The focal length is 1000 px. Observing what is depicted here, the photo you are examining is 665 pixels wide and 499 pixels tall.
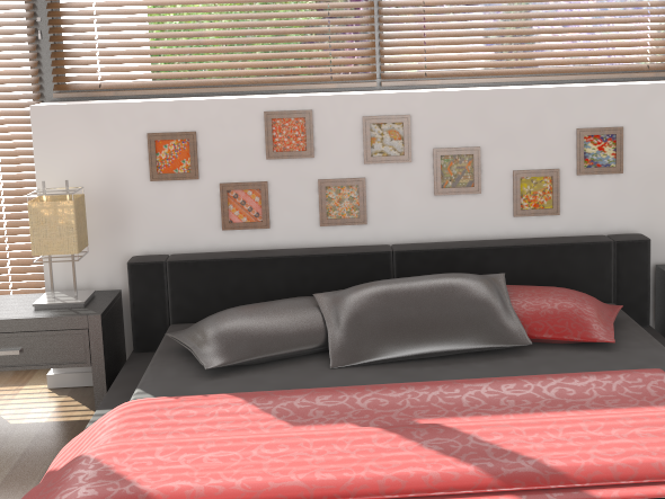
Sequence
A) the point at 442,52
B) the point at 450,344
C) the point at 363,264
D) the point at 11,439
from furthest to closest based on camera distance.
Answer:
the point at 442,52 → the point at 363,264 → the point at 11,439 → the point at 450,344

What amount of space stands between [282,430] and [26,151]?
7.28 ft

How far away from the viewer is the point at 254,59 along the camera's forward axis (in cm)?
436

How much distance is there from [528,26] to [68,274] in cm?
226

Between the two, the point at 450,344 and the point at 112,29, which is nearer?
the point at 450,344

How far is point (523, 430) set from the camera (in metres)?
2.69

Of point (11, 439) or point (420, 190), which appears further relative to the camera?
point (420, 190)

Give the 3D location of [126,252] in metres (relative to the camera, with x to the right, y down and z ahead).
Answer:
(-0.86, 0.01, 4.26)

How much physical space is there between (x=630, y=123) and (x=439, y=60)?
876 millimetres

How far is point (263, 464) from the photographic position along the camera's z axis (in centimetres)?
257

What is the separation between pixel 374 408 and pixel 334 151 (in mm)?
1498

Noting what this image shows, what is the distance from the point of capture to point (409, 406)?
9.78ft

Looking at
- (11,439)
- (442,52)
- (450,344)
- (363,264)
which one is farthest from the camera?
(442,52)

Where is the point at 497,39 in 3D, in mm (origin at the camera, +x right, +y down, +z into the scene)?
(734, -932, 4377)

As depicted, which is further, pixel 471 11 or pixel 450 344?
pixel 471 11

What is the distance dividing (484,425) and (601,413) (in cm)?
34

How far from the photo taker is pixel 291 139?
4170mm

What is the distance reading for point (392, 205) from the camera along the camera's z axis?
13.9 feet

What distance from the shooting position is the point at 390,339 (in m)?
3.47

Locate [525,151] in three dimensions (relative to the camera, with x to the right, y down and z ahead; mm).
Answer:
(821, -416, 4197)

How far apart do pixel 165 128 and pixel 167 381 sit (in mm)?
1212

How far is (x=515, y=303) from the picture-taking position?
145 inches

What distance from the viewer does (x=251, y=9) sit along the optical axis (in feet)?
14.2
